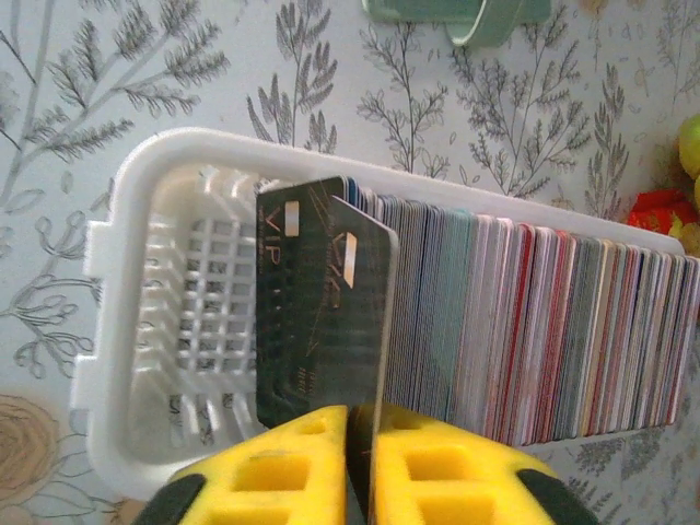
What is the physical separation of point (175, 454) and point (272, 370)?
0.04 meters

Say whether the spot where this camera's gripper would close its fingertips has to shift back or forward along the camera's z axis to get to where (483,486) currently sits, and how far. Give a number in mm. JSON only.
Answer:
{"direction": "back", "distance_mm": 34}

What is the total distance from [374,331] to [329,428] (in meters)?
0.02

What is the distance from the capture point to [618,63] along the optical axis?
245mm

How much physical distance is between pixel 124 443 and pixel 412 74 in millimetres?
174

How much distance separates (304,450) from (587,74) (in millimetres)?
254

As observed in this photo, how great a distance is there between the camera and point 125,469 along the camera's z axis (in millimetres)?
116

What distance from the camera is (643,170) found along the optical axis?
0.27m

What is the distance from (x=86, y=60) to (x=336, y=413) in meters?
0.13

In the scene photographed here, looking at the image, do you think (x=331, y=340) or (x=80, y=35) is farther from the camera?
(x=80, y=35)

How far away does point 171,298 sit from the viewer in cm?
15.1

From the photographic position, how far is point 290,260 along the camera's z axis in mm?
133

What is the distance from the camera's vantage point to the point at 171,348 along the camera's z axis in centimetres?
15.3

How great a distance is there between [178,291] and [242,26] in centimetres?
9.8

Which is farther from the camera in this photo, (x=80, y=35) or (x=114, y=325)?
(x=80, y=35)

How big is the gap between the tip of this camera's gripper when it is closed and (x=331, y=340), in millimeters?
20

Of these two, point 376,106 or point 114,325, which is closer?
point 114,325

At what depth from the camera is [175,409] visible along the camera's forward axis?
0.16m

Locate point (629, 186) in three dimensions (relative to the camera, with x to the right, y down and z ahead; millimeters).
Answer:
(172, -47, 264)

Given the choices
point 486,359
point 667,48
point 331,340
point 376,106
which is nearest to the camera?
point 331,340

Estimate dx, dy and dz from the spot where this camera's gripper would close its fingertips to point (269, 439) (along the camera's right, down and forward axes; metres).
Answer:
(-0.016, -0.005, -0.019)

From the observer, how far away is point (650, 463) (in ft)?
1.04

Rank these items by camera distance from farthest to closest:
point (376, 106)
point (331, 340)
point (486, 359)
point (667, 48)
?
point (667, 48) > point (376, 106) > point (486, 359) > point (331, 340)

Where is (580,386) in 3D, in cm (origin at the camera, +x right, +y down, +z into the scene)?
(9.4, 5.1, 17.5)

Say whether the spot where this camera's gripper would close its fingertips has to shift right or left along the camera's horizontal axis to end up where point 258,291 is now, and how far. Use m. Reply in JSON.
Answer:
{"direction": "left", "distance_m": 0.035}

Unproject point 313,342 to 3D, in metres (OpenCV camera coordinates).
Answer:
(-0.011, 0.022, 0.115)

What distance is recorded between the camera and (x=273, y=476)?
72mm
